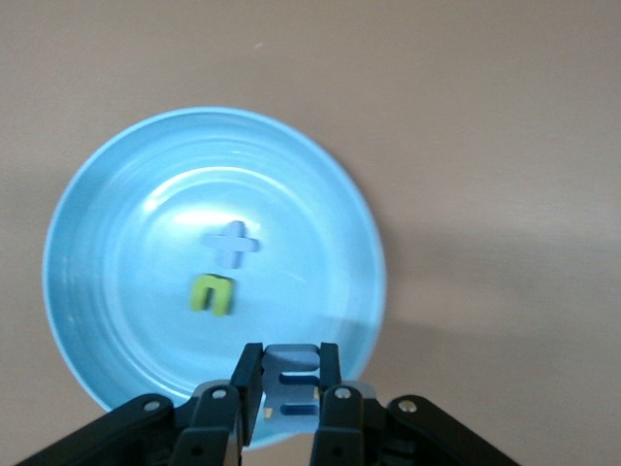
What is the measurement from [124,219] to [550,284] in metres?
0.267

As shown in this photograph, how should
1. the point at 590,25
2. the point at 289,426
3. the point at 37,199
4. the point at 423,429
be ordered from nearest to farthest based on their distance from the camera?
the point at 423,429 < the point at 289,426 < the point at 590,25 < the point at 37,199

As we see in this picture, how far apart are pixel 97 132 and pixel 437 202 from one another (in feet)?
0.723

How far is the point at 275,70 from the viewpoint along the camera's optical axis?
0.233 meters

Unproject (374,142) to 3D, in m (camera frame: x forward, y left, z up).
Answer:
(0.231, -0.037, 0.058)

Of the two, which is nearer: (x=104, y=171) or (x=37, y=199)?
(x=104, y=171)

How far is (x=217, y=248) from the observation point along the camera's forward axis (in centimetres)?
23.3

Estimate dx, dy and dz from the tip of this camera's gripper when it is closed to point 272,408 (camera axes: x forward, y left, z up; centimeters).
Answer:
(-1.3, 0.6, -0.7)

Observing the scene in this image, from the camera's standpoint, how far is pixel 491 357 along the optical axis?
234mm

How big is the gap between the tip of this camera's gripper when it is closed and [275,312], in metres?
0.073

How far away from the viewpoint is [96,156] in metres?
0.216

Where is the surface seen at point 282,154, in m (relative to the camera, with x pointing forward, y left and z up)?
(0.220, 0.018, 0.048)

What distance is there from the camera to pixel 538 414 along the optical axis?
0.768 feet

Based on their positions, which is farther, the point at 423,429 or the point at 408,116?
the point at 408,116

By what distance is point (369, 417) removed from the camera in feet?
0.368

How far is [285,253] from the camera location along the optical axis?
0.232 m

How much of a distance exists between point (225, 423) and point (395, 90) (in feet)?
0.669

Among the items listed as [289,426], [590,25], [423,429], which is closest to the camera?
[423,429]

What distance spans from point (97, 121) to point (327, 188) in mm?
156

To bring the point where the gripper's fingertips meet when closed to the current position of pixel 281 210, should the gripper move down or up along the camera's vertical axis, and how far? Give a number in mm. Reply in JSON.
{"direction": "up", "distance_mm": 79}

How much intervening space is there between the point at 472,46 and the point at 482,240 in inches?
4.64

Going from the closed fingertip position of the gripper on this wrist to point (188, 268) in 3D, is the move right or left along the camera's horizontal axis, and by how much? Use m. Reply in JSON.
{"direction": "left", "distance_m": 0.068}

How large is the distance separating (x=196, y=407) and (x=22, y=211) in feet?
0.712

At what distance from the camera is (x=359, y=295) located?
220 mm

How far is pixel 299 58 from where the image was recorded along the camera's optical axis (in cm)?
23.2

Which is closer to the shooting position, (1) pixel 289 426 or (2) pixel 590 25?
(1) pixel 289 426

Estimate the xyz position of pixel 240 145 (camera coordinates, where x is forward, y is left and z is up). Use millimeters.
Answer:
(223, 44, 55)
